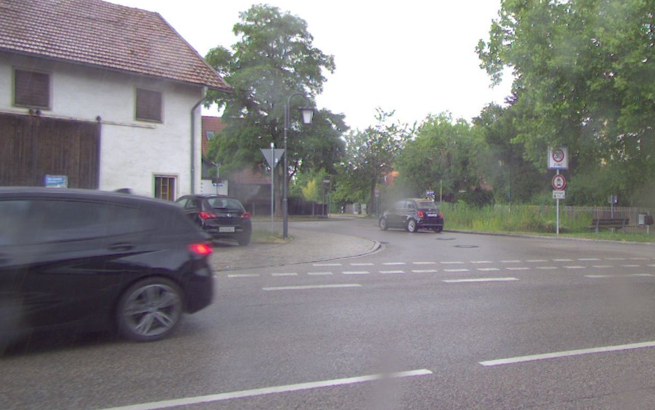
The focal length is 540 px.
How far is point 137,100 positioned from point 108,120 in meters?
1.24

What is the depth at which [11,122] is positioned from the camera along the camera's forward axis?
54.2 ft

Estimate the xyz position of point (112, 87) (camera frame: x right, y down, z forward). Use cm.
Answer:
(-688, -367, 1836)

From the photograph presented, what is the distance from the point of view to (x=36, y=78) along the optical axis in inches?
671

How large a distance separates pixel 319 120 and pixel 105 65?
76.2 feet

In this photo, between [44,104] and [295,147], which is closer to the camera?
[44,104]

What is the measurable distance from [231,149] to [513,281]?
3231 cm

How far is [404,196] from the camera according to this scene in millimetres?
58698

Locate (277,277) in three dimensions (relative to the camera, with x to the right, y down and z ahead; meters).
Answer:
(-0.77, 1.13, 8.92)

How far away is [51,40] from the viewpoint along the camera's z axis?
17.2 m

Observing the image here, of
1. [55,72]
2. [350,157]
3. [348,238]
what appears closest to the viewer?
[348,238]

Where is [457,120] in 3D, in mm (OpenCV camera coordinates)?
(13467, -8329, 53932)

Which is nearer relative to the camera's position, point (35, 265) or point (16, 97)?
point (35, 265)

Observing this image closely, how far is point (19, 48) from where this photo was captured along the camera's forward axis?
15.7 m

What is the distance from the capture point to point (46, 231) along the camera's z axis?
5.22 meters

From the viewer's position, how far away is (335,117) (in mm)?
41602

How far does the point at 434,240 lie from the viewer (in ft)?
54.0

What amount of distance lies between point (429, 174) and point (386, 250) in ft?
142

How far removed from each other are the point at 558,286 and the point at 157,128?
593 inches

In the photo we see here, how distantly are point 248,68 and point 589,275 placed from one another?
29.7m

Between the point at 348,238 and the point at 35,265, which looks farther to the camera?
the point at 348,238

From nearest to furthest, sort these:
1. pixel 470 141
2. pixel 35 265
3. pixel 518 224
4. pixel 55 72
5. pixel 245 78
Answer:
pixel 35 265
pixel 55 72
pixel 518 224
pixel 245 78
pixel 470 141

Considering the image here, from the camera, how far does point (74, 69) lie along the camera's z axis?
17636 mm
